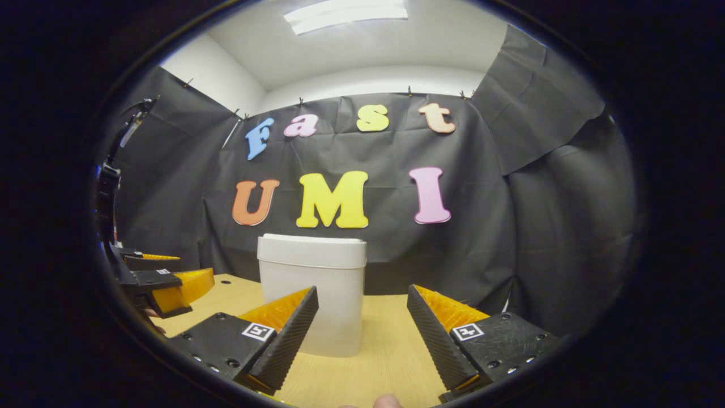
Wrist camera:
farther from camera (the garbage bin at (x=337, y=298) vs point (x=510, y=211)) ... point (x=510, y=211)
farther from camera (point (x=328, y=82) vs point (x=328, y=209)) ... point (x=328, y=82)
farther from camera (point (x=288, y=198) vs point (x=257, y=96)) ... point (x=257, y=96)
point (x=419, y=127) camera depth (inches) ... 34.2
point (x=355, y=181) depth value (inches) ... 33.5
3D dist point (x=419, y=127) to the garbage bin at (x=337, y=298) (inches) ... 38.5
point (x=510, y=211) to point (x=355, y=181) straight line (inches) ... 30.8
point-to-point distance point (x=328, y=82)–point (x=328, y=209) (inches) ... 74.3
